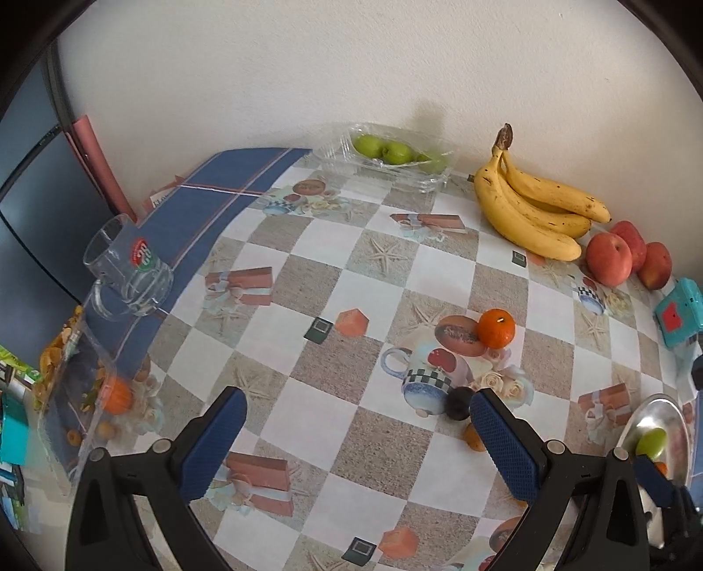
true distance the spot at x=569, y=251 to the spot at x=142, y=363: 524 mm
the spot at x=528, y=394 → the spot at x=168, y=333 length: 377 mm
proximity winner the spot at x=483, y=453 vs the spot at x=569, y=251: the spot at x=483, y=453
